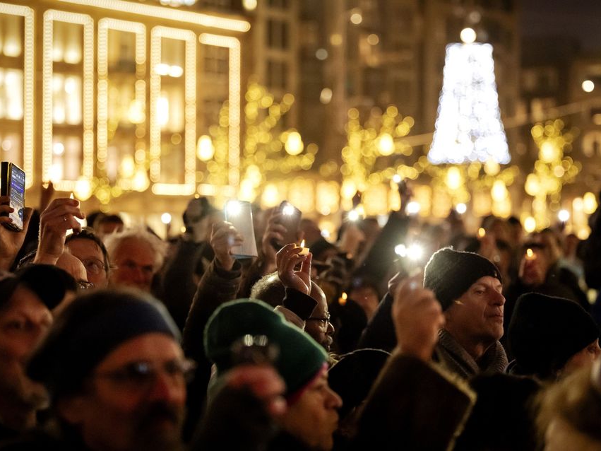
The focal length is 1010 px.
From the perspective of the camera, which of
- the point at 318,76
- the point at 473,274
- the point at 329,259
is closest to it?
the point at 473,274

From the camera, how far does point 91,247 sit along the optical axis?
6026mm

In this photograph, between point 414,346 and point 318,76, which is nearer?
point 414,346

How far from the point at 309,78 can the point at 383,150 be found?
24796 mm

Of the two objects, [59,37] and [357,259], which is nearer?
[357,259]

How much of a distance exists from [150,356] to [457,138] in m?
51.1

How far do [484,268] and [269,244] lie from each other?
62.2 inches

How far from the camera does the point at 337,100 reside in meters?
56.1

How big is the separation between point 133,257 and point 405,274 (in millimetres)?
2164

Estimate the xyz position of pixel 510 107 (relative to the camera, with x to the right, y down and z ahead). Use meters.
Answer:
(14.97, -8.45, 71.57)

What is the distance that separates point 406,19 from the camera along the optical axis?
64.9 meters

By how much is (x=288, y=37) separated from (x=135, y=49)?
12156 mm

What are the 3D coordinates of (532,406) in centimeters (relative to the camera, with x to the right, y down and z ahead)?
(86, 67, 369)

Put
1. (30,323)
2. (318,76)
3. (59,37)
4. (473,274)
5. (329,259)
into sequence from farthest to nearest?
(318,76) → (59,37) → (329,259) → (473,274) → (30,323)

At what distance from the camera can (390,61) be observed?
63443 mm

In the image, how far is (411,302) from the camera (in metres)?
3.11

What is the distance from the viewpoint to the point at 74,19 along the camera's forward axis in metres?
46.4

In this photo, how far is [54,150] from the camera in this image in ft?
151

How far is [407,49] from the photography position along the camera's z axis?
64.9 meters

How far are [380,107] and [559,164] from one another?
450 inches

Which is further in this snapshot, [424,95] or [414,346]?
[424,95]

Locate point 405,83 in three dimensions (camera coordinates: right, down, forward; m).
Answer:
(6.72, -9.11, 64.58)

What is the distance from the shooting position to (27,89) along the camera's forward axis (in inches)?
1775
